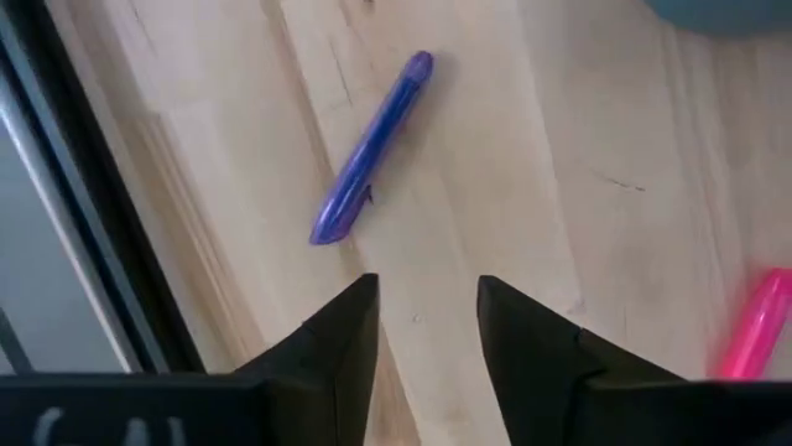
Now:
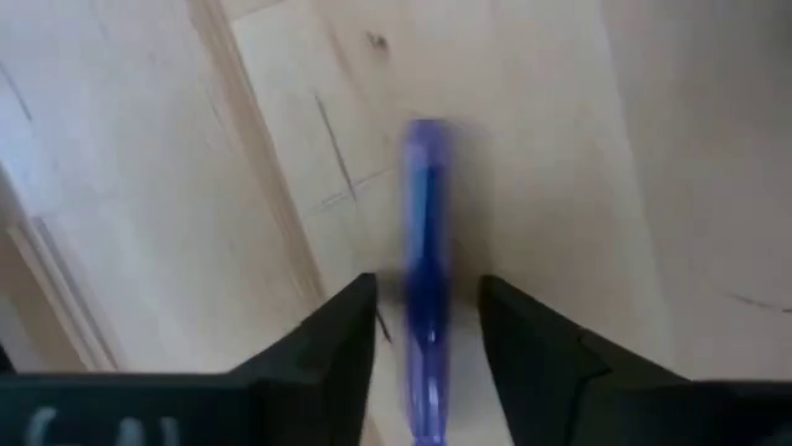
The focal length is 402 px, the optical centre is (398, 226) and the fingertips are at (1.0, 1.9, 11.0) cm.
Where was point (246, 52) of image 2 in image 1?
[286, 10]
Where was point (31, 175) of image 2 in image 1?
[152, 79]
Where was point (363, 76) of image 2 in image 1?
[358, 23]
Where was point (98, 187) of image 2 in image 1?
[193, 93]
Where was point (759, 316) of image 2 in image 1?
[619, 193]
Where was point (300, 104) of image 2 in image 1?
[318, 43]
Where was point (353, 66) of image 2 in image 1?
[352, 17]
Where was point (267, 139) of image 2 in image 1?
[298, 64]
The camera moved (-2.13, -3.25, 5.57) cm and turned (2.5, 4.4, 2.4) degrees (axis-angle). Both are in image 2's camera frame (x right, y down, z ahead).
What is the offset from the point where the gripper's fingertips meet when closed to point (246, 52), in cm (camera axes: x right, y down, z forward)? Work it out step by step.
In image 1: (286, 10)
Lens distortion: small, but the point shifts too little to triangulate reliably
Depth by eye ≈ 9.4 cm
Right of the camera = (x - centre x) · depth / focal length = (246 - 398) · 9.4 / 402 = -3.6 cm
Down from the camera = (y - centre y) · depth / focal length = (52 - 226) · 9.4 / 402 = -4.1 cm
Offset = (right, down, depth) - fingertips = (-3.6, -4.1, 9.4) - (1.0, 1.9, 11.0) = (-4.6, -6.0, -1.6) cm
Would the fingertips close on that exact spot? no
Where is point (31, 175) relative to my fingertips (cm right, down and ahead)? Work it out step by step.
In image 1: (152, 79)
Lens distortion: small
Without the rotation = (152, 79) rotated by (-2.5, -4.4, -2.4) degrees = (106, 103)
Disparity in x = 106 - 31 = 75 px
Pixels from centre = 106 - 398 = -292 px
Depth = (focal length · move right - pixels from centre · move ahead) / disparity = (402 · (-2.13) - (-292) · 5.57) / 75 = (-856.26 - (-1626.44)) / 75 = 770.18 / 75 = 10.3 cm
Right of the camera = (x - centre x) · depth / focal length = (31 - 398) · 10.3 / 402 = -9.4 cm
Down from the camera = (y - centre y) · depth / focal length = (175 - 226) · 10.3 / 402 = -1.3 cm
Offset = (right, down, depth) - fingertips = (-9.4, -1.3, 10.3) - (1.0, 1.9, 11.0) = (-10.4, -3.2, -0.7) cm
Would the fingertips close on that exact spot? no
